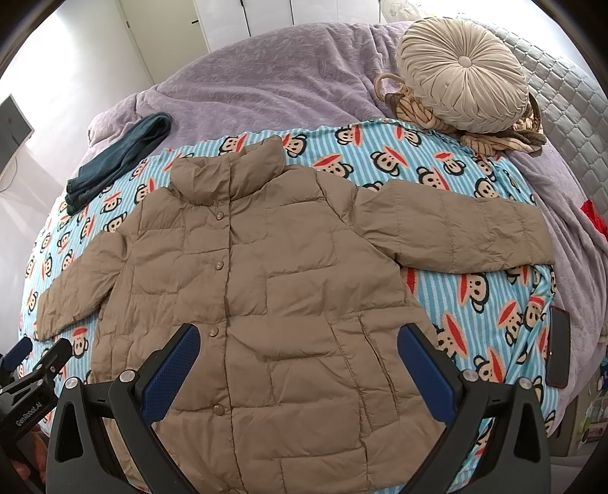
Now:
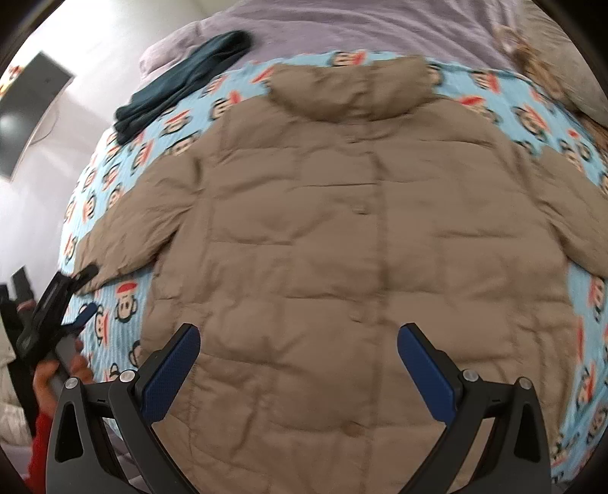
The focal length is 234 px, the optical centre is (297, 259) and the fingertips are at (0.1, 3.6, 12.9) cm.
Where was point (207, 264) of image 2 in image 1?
[130, 309]
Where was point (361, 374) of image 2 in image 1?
[216, 369]
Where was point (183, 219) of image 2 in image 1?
[116, 280]
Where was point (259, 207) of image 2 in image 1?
[159, 270]
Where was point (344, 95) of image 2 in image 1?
[213, 184]
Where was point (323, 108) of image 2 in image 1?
[199, 196]
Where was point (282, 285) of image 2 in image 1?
[171, 318]
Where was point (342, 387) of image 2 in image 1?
[206, 378]
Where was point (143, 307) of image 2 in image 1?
[92, 344]
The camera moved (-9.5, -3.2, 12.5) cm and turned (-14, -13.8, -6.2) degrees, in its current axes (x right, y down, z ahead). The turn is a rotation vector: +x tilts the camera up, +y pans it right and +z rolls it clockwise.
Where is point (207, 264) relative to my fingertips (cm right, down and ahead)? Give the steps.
Same point in image 1: (130, 309)
Lens distortion: too large to triangulate
Depth ≈ 23.4 cm
Right of the camera ≈ -9.5 cm
Down from the camera ≈ 0.5 cm
Offset = (right, down, depth) - fingertips = (-9.5, 0.5, 23.4) - (0.1, 3.6, 12.9) = (-9.6, -3.1, 10.5) cm
Would the fingertips close on that exact spot? no
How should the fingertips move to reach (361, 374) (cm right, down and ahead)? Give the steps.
Same point in image 1: (216, 369)
Lens distortion: too large to triangulate
Depth ≈ 16.1 cm
Right of the camera ≈ 5.0 cm
Down from the camera ≈ 9.0 cm
Offset = (right, down, depth) - fingertips = (5.0, 9.0, 16.1) - (0.1, 3.6, 12.9) = (4.9, 5.4, 3.2) cm
Would the fingertips close on that exact spot? no
